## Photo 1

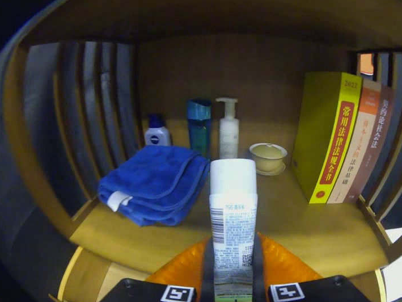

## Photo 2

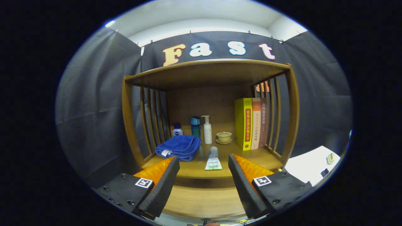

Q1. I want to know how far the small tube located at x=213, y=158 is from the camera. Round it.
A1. 37 cm.

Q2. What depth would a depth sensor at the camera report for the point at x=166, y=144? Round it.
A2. 46 cm.

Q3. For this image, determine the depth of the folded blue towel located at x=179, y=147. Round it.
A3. 43 cm.

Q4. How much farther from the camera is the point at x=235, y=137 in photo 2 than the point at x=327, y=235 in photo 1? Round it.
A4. 39 cm.

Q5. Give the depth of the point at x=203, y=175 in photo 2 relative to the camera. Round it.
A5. 30 cm.

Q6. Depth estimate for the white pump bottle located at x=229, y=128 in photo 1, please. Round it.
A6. 42 cm.

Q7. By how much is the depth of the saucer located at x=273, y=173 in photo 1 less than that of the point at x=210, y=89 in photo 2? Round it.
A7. 20 cm.

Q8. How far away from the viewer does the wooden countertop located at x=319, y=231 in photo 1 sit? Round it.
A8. 24 cm.

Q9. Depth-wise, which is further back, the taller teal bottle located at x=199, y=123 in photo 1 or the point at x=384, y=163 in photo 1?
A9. The taller teal bottle located at x=199, y=123 in photo 1.

